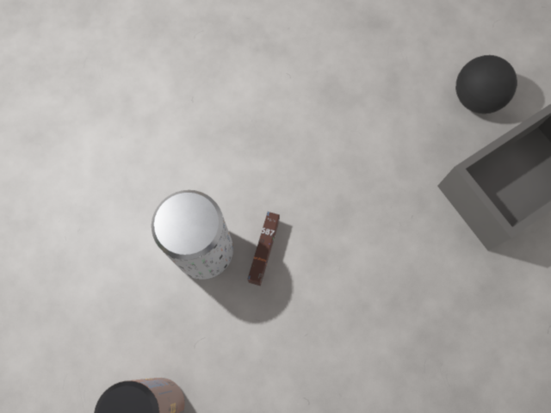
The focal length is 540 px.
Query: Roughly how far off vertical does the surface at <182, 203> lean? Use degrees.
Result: 90
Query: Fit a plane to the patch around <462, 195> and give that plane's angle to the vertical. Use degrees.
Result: 0
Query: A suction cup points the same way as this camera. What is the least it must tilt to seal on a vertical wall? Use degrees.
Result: 74
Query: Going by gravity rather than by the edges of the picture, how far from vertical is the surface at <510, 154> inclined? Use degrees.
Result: 90
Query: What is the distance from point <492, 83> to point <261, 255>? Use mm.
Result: 317
